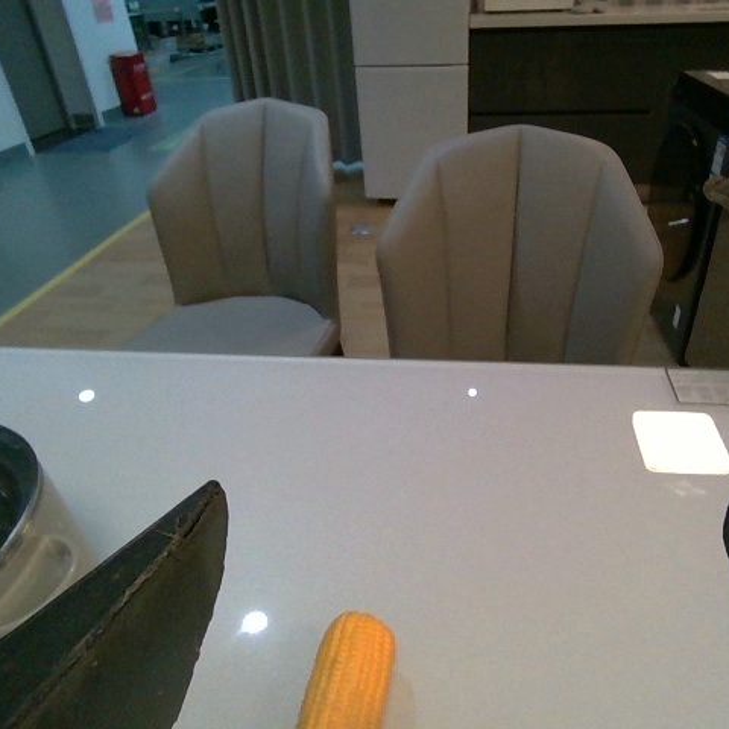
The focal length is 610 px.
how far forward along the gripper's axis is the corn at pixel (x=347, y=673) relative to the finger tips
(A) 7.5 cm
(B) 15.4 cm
B
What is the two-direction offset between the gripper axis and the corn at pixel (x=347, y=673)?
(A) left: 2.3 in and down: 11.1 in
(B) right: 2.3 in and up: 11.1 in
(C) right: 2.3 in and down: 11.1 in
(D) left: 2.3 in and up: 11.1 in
A
